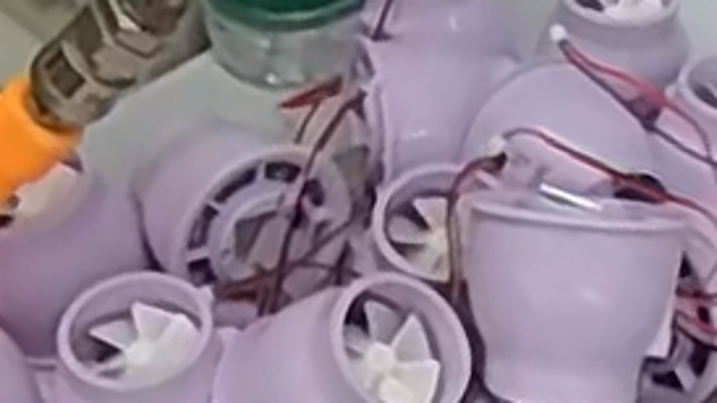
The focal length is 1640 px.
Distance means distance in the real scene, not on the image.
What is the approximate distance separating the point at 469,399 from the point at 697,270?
69 mm

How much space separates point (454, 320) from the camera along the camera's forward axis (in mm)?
430

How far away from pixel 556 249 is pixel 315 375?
0.068 m

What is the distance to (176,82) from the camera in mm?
594

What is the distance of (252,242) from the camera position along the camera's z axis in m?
0.486

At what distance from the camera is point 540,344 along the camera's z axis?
417mm

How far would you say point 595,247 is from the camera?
0.407m

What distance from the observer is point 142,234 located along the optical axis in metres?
0.493

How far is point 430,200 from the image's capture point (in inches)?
18.35

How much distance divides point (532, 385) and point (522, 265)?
0.031 meters

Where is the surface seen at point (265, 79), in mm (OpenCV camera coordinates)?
(-33, -44, 597)

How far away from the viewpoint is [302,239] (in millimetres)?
495

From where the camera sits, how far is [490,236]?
415 millimetres

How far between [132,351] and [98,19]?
9.4 cm

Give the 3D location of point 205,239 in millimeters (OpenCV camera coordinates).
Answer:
(-44, 11, 476)

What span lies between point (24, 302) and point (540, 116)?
0.527ft

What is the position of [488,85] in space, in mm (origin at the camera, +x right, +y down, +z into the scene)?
(39, -36, 498)
